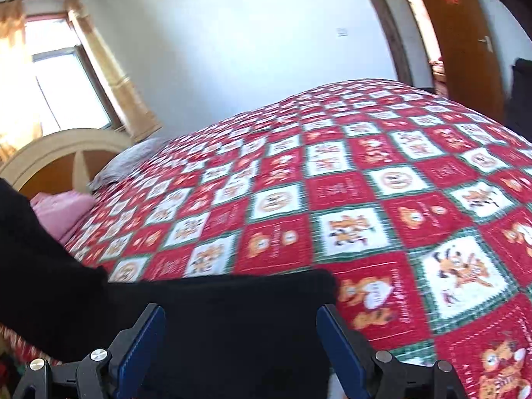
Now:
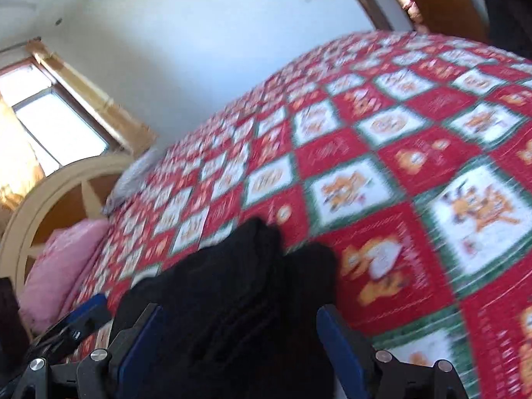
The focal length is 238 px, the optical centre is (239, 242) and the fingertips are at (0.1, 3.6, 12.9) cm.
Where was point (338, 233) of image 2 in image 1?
[340, 265]
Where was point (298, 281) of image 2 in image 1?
[301, 299]
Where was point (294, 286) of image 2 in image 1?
[297, 303]
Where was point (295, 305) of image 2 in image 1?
[297, 319]
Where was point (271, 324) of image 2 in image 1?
[273, 332]
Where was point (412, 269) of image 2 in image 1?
[400, 307]
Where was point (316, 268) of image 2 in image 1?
[318, 290]
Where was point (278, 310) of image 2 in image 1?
[278, 322]
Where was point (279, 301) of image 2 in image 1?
[280, 314]
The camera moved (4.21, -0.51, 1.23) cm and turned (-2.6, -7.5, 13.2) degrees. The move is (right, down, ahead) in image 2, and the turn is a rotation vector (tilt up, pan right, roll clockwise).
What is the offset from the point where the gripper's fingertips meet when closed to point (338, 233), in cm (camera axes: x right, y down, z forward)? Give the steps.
Match in image 1: (340, 265)
Lens distortion: small
With the camera's turn undone = (340, 265) rotated by (2.6, 7.5, -13.2) degrees = (380, 226)
Disparity in x = 380 - 338 = 42 px
Pixels from centre = 380 - 239 = 141 px
Depth = (focal length · move right - pixels from centre · move ahead) / disparity = (238 · 4.21 - 141 · 1.23) / 42 = (1001.98 - 173.43) / 42 = 828.55 / 42 = 19.7 cm
Right of the camera ≈ 8.7 cm
Down from the camera ≈ -0.8 cm
From the fingertips = (right, down, depth) - fingertips = (8.7, -0.8, 19.7) - (0.1, 3.6, 12.9) = (8.6, -4.4, 6.8) cm
Between the fingers? no
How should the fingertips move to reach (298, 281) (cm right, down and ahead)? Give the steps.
Match in image 1: (301, 299)
Lens distortion: small
With the camera's turn undone = (301, 299) rotated by (2.6, 7.5, -13.2) degrees = (346, 270)
Disparity in x = 346 - 298 = 48 px
Pixels from centre = 346 - 239 = 107 px
Depth = (focal length · move right - pixels from centre · move ahead) / disparity = (238 · 4.21 - 107 · 1.23) / 48 = (1001.98 - 131.61) / 48 = 870.37 / 48 = 18.1 cm
Right of the camera = (x - centre x) · depth / focal length = (298 - 239) · 18.1 / 238 = 4.5 cm
Down from the camera = (y - centre y) · depth / focal length = (281 - 242) · 18.1 / 238 = 3.0 cm
From the fingertips = (right, down, depth) - fingertips = (4.5, 3.0, 18.1) - (0.1, 3.6, 12.9) = (4.4, -0.6, 5.2) cm
Between the fingers? no
